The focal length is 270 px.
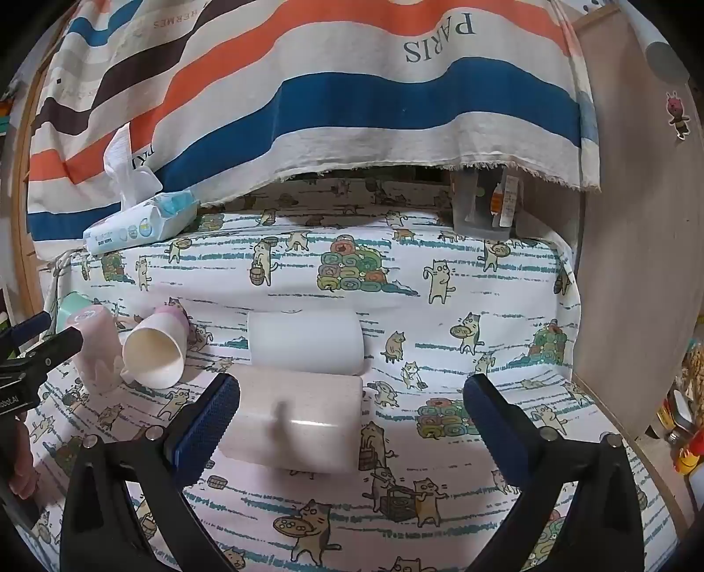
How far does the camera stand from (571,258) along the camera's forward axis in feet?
0.897

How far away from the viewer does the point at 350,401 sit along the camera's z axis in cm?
16.2

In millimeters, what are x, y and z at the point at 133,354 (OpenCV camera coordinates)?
(-254, 67, 234)

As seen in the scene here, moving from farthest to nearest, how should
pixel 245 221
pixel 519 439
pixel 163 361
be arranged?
pixel 245 221
pixel 163 361
pixel 519 439

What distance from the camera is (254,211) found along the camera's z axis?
0.389 metres

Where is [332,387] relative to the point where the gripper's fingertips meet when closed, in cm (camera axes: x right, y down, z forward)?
(-1.4, 2.4, 4.5)

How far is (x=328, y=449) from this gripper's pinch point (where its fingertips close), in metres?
0.067

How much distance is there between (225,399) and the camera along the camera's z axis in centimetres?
9.1

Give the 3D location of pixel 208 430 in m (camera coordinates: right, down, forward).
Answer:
(-0.048, 0.045, 0.074)

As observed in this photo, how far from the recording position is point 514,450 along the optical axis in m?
0.061

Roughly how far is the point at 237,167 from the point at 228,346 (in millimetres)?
247

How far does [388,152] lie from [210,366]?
13.03 inches

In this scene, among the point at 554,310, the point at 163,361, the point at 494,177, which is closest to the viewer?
the point at 494,177

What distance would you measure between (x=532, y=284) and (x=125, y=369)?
535 mm

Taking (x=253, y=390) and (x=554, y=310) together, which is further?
(x=554, y=310)

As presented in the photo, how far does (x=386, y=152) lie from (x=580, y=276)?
0.299m

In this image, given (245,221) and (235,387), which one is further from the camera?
(245,221)

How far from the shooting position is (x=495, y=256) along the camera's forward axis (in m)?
0.283

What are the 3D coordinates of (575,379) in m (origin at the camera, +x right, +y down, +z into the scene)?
(0.298, 0.111, 0.256)

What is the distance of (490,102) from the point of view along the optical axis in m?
0.178

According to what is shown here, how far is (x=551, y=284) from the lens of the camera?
291mm

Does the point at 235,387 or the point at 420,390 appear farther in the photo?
the point at 420,390

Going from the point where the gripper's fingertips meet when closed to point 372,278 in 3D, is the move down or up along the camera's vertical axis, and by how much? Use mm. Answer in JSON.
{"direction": "up", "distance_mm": 56}

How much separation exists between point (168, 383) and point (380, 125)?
38.0 centimetres

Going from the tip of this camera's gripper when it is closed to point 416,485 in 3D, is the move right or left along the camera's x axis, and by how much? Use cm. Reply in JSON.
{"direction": "right", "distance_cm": 4.6}

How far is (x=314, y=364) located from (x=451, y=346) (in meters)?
0.175

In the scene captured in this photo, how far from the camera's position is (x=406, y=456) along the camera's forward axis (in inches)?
7.45
